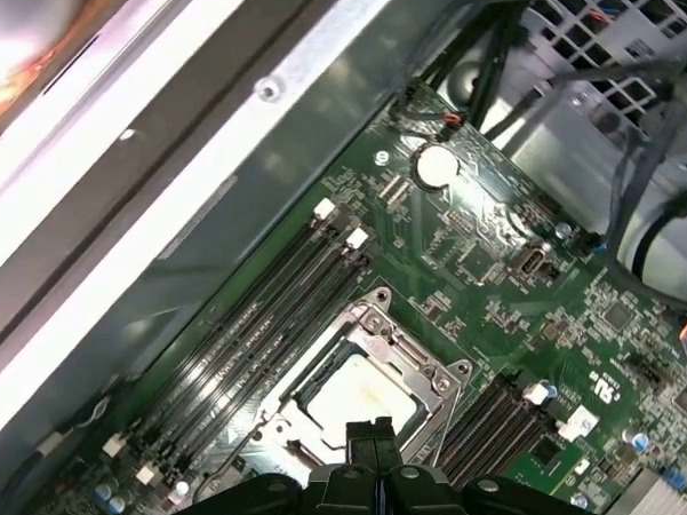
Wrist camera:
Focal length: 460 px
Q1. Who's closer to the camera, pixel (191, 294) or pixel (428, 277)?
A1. pixel (191, 294)

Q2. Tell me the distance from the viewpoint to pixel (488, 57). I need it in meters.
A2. 0.241

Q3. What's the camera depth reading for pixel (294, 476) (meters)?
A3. 0.224

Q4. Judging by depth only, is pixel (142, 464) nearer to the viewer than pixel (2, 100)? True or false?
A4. True

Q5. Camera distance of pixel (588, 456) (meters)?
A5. 0.232

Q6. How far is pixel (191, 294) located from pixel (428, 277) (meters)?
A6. 0.114

